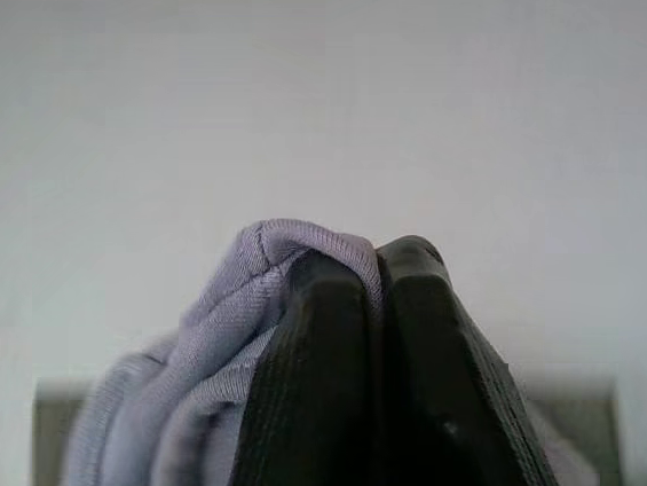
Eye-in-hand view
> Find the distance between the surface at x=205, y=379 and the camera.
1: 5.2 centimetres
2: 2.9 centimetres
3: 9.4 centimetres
3
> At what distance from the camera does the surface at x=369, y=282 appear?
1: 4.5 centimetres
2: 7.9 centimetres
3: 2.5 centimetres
2
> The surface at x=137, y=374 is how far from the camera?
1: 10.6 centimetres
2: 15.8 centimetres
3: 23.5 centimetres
1
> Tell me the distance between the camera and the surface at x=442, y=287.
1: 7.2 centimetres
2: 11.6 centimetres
1
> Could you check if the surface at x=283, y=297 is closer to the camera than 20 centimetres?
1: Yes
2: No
1
